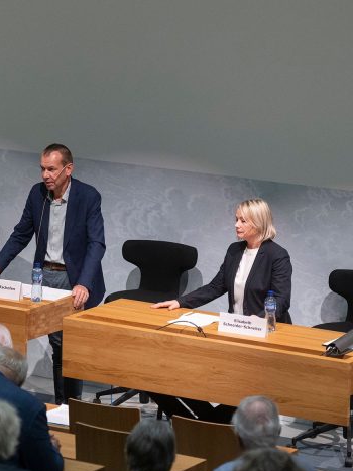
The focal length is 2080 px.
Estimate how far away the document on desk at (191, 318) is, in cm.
1118.6
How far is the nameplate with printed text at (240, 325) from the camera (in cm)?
1054.9
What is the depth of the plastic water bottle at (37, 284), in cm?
1169.7
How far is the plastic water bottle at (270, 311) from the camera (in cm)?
1088.9
